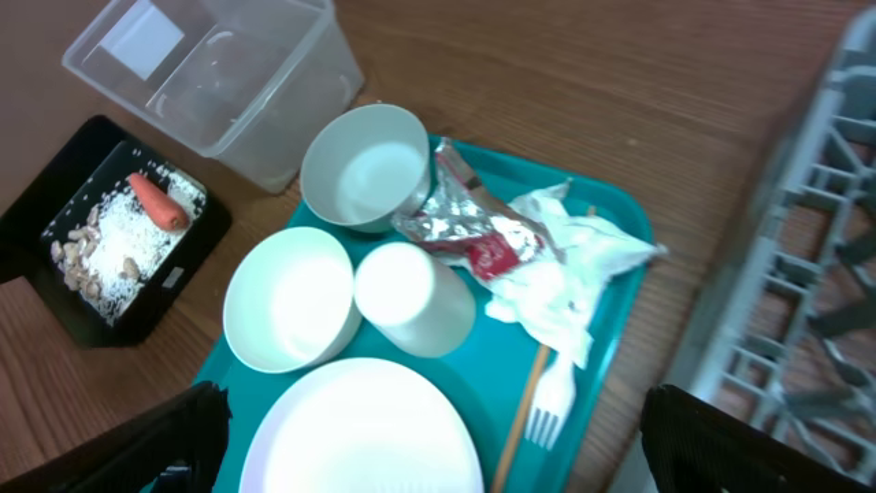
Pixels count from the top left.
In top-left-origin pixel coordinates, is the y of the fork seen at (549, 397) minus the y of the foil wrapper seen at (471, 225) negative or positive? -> Positive.
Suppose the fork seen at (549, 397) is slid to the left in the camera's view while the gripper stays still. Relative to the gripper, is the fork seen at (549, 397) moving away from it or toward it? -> Toward it.
